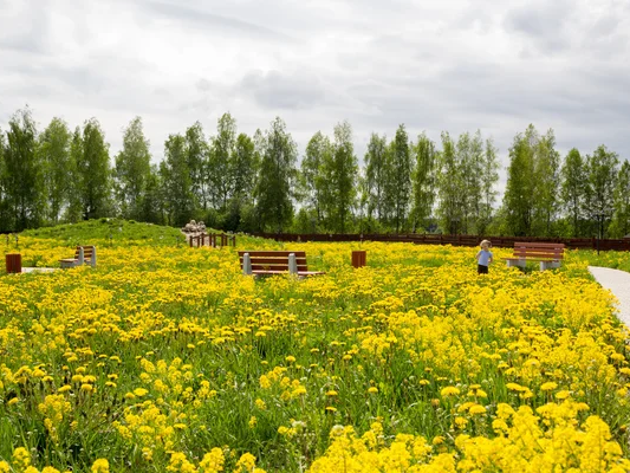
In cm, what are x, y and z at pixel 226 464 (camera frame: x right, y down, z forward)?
(-62, 159, 378)

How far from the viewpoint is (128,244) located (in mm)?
33012

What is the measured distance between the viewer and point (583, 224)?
2627 inches

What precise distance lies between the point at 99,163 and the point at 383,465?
67.6 meters

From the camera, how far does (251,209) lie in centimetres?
6179

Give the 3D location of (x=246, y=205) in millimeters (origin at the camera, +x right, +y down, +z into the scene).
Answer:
(-8001, -3664, 63276)

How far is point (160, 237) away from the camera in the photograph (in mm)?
36771

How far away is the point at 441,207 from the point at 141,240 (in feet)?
126

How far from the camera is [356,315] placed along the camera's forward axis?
8360mm

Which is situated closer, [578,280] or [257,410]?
[257,410]

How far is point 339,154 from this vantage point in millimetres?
63786

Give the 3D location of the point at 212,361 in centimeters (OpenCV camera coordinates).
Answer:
(-113, 138, 599)

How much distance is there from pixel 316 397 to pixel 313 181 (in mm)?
63933

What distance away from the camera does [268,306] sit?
363 inches

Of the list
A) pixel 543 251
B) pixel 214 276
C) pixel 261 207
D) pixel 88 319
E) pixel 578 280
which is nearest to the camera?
pixel 88 319

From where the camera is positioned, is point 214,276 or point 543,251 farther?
point 543,251

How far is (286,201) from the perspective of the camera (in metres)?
61.2

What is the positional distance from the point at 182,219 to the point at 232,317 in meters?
58.3

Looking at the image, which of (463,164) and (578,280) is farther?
(463,164)

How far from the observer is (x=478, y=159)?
6262 centimetres

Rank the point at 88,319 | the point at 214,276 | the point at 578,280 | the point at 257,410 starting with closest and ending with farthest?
the point at 257,410 → the point at 88,319 → the point at 578,280 → the point at 214,276

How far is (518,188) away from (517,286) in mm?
50338

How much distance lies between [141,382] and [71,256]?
843 inches
